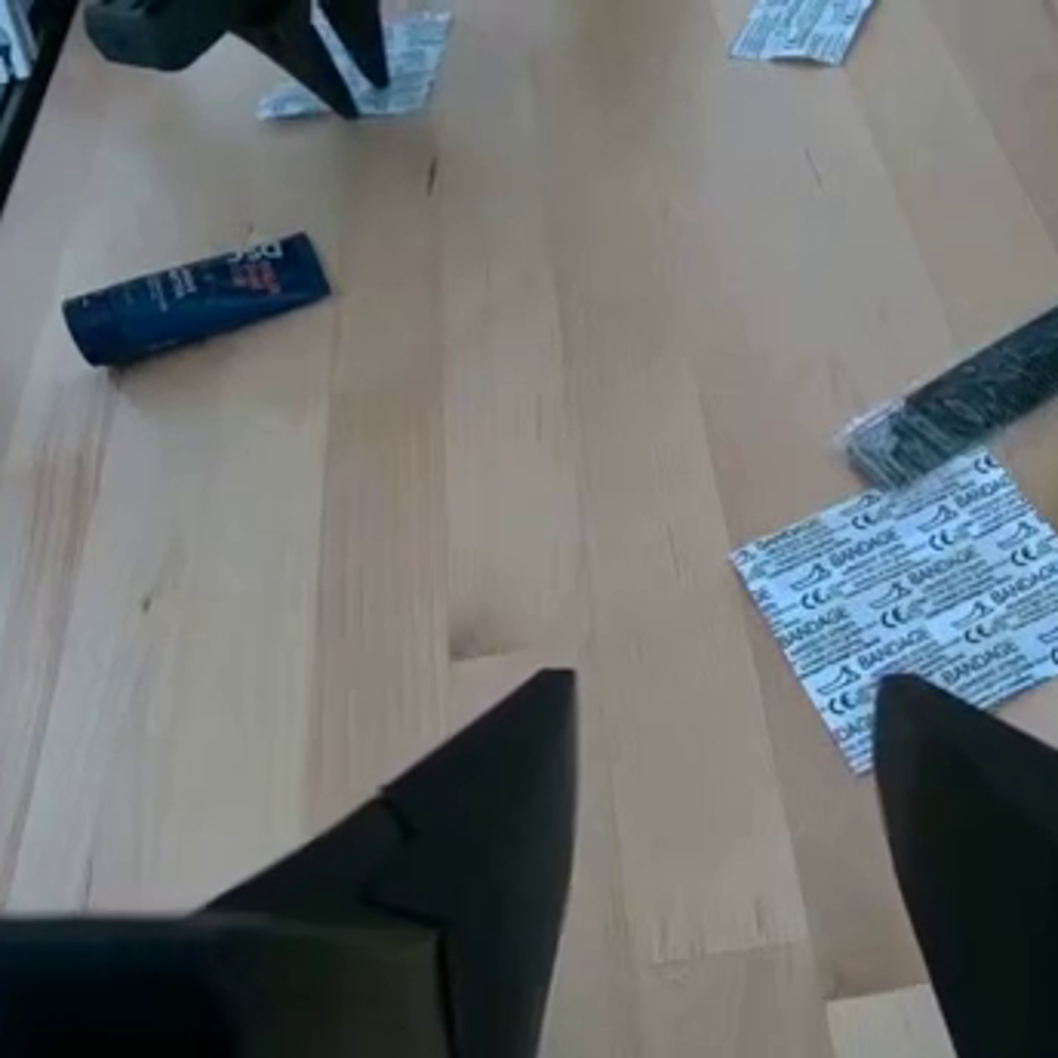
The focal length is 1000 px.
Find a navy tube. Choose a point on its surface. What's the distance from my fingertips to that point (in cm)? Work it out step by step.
Where the fingertips would meet: at (739, 718), depth ~ 10.9 cm
Navy tube: at (195, 302), depth ~ 41.1 cm
Forward = object depth - fingertip depth = 41.1 - 10.9 = 30.2 cm
Right of the fingertips ~ -19.5 cm
Down from the fingertips ~ -12.0 cm
Straight-line distance = sqrt(forward**2 + right**2 + down**2) = sqrt(30.2**2 + (-19.5)**2 + (-12.0)**2) = 37.9 cm
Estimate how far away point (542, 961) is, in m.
0.088
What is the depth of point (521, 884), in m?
0.076
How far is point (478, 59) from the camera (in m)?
0.500
